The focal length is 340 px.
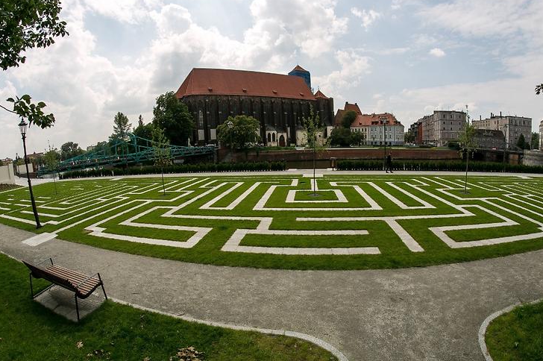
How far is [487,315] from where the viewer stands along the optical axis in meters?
7.43

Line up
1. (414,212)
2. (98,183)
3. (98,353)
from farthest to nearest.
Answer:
(98,183) → (414,212) → (98,353)

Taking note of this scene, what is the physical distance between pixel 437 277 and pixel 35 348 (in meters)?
9.76

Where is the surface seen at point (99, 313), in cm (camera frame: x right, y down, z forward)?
(-393, 305, 768)

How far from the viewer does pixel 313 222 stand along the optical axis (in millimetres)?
15717

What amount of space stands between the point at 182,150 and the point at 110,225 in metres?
49.1

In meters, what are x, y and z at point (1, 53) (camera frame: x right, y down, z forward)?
(-4.94, -2.32, 6.32)

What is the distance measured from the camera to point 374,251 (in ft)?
38.4

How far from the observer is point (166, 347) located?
6381 mm

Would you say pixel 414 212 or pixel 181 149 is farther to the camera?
pixel 181 149

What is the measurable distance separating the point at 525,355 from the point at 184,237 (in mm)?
11541

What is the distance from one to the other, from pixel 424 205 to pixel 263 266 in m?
12.5

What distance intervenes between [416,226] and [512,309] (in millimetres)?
7374

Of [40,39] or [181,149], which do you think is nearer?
[40,39]

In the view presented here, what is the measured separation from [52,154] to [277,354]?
58.3 metres

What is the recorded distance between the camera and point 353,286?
29.6 ft

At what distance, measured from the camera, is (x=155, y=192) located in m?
27.6

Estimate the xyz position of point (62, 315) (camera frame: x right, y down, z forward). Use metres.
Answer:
(-4.79, 3.09, 7.69)

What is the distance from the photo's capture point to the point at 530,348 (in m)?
6.16

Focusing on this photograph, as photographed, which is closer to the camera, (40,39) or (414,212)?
(40,39)

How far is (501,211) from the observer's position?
58.0ft

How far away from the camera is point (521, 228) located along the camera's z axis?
47.4 ft

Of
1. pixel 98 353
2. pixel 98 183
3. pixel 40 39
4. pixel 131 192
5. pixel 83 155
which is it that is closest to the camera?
pixel 98 353
